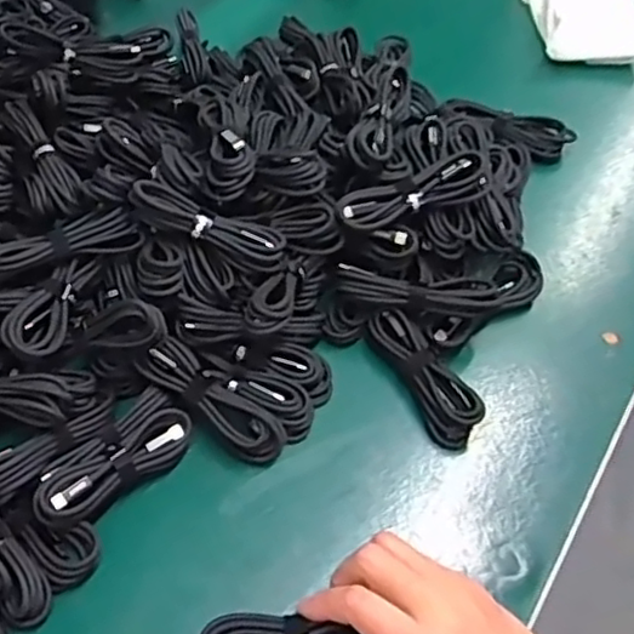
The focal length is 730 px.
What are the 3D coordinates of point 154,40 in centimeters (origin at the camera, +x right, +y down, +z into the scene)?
(-16.5, -27.6, 71.1)

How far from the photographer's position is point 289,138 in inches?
23.06

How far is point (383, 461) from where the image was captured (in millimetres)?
500

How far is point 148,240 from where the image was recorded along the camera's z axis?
1.640 feet

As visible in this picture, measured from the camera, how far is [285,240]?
1.681ft

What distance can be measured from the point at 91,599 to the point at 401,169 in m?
0.369

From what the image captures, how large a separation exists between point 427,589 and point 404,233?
0.243 meters

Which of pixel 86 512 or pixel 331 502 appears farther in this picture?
pixel 331 502

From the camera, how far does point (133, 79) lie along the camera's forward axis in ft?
1.981

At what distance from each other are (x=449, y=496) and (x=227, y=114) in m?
0.317

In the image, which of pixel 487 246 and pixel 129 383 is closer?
pixel 129 383

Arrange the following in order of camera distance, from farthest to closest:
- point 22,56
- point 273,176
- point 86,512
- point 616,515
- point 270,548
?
point 616,515
point 22,56
point 273,176
point 270,548
point 86,512

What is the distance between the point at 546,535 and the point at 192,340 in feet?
0.818

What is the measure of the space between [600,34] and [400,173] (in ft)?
1.088

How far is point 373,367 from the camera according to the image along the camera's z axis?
0.544 metres

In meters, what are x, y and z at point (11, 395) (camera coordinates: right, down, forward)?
(-0.194, 0.050, 0.434)

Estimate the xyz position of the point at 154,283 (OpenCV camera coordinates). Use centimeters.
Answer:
(-11.0, -2.3, 47.4)

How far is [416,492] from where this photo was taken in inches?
19.09

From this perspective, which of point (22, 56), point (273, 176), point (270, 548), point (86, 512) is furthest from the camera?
point (22, 56)

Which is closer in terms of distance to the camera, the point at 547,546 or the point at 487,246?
the point at 547,546

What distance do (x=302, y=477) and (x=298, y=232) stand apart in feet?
0.552

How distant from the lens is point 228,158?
52.0cm

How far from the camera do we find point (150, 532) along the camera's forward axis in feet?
1.504
